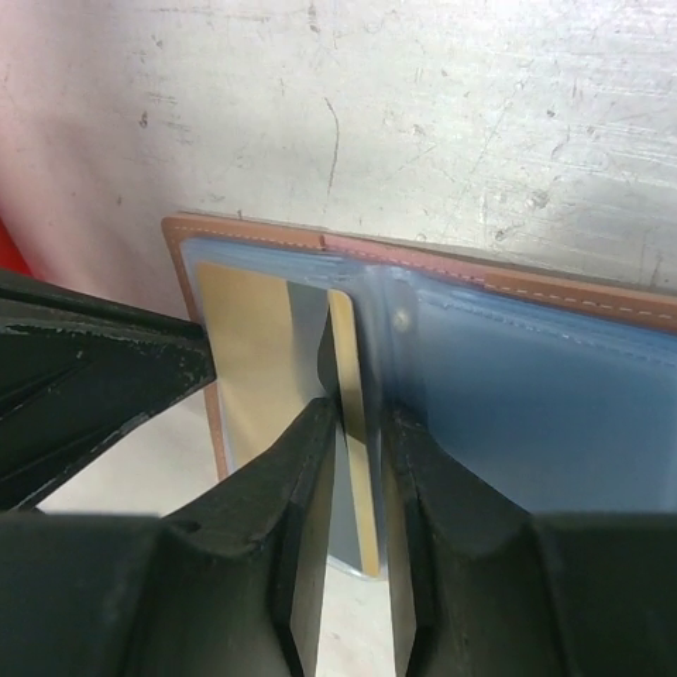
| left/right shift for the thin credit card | 0.8 in left |
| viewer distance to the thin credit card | 6.2 in |
